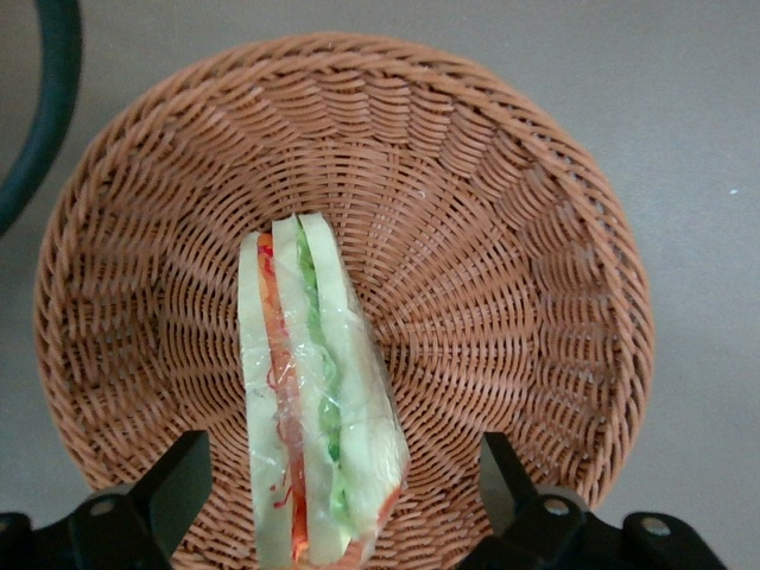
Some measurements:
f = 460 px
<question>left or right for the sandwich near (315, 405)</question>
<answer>Left.</answer>
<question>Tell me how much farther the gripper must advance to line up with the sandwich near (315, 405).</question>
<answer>1.1 cm.</answer>
